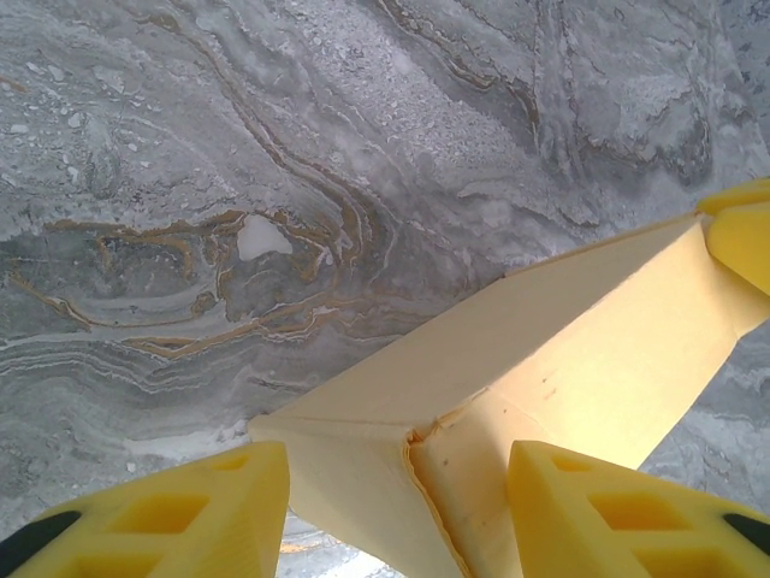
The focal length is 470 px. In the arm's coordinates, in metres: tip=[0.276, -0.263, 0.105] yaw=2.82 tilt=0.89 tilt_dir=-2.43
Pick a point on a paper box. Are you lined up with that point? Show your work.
Paper box: at (584, 354)
Spot straight below the gripper: (397, 467)
Gap right in the image ≈ 0.046 m
Gap up in the image ≈ 0.025 m
Image right, in the arm's axes = (cos(yaw), sin(yaw)) = (cos(2.82), sin(2.82)) = (-0.949, 0.316)
Image up, in the arm's axes = (-sin(yaw), cos(yaw)) = (-0.316, -0.949)
Move = gap right × image right + gap up × image up = 0.046 × (-0.949, 0.316) + 0.025 × (-0.316, -0.949) = (-0.052, -0.009) m
Target = tip + move = (0.276, -0.263) + (-0.052, -0.009) = (0.224, -0.272) m
Distance to move = √((-0.052)² + (-0.009)²) = 0.053 m
Lined up (within 0.02 m)? 0.053 ≥ 0.02, so no
